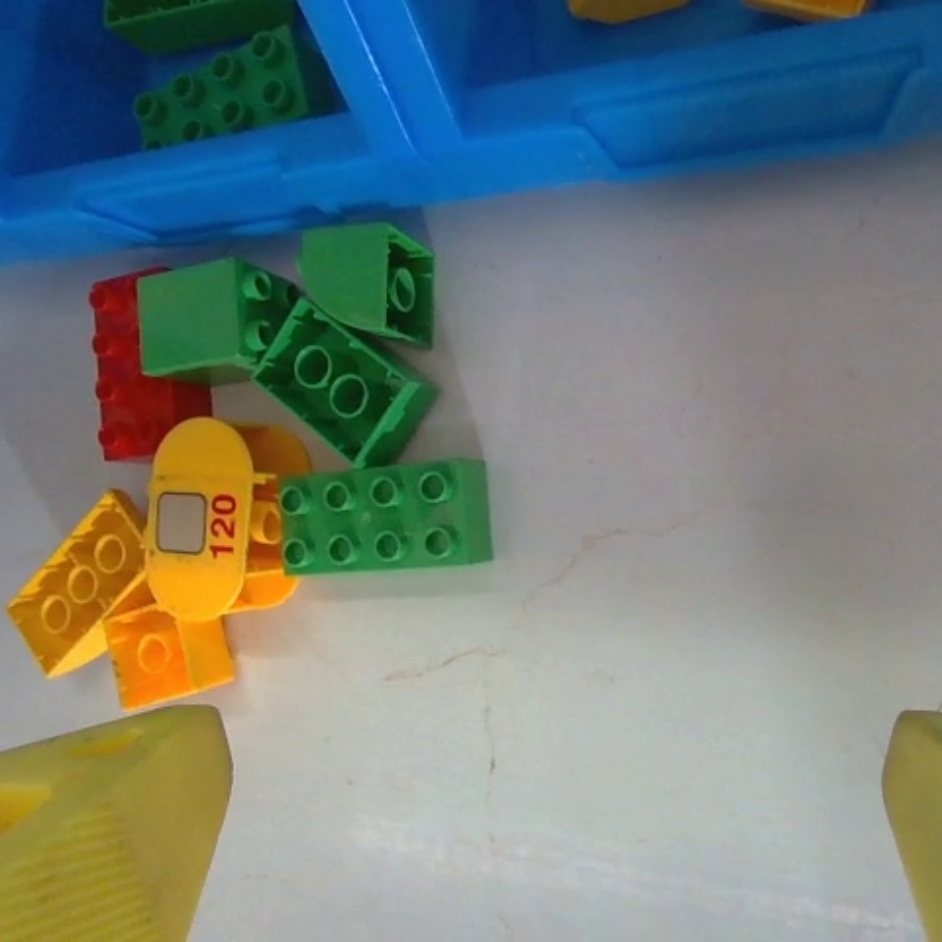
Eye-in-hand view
gripper needs to line up with the green two-by-four studded plastic brick at (405, 515). which way should it move sideways, left or right?
Answer:
Left.
Is the blue tray at (475, 97) within 35 cm of the gripper's fingertips in a straight line?
Answer:
Yes.
The green two-by-four studded plastic brick at (405, 515) is the goal: which vertical direction on screen gets the blue tray at (475, 97) there?
Answer:
Down.
